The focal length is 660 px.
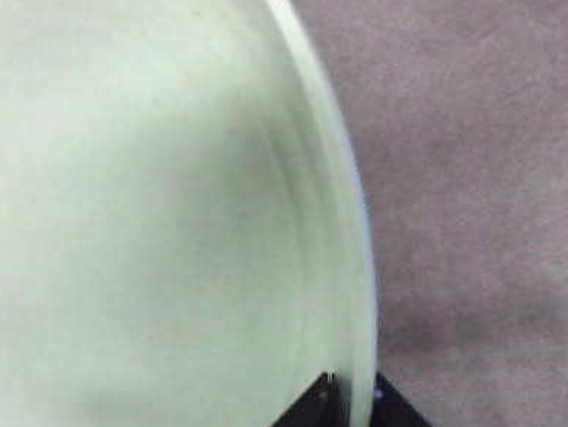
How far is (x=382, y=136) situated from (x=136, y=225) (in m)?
0.181

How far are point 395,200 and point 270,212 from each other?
179 mm

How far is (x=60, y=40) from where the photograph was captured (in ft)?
0.541

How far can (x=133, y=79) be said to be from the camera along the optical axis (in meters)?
0.160

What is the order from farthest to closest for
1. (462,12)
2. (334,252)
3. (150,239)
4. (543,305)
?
(462,12) → (543,305) → (150,239) → (334,252)

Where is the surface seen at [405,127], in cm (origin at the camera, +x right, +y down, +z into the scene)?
(5.8, -4.1, 31.6)

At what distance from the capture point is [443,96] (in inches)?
12.02

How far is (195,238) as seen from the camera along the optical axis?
0.526ft

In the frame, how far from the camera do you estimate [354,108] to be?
330 mm

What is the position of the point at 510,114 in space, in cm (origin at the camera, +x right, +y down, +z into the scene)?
(10.0, -4.4, 28.8)

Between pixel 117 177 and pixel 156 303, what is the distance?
3.2 cm

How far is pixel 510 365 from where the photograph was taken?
28.7 cm

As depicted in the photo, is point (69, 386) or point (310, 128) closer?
point (310, 128)

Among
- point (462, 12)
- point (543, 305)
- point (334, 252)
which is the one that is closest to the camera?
point (334, 252)

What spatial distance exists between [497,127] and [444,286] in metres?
0.076

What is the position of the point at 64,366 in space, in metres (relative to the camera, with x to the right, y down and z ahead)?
(-0.058, 0.041, 0.182)

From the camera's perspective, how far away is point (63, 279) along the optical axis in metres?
0.178

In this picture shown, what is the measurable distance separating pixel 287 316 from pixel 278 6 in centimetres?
6.5

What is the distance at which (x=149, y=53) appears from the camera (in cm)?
15.6

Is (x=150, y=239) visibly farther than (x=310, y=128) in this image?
Yes

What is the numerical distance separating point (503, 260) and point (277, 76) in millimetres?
189

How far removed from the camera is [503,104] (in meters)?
0.290

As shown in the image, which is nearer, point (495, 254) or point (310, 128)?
point (310, 128)
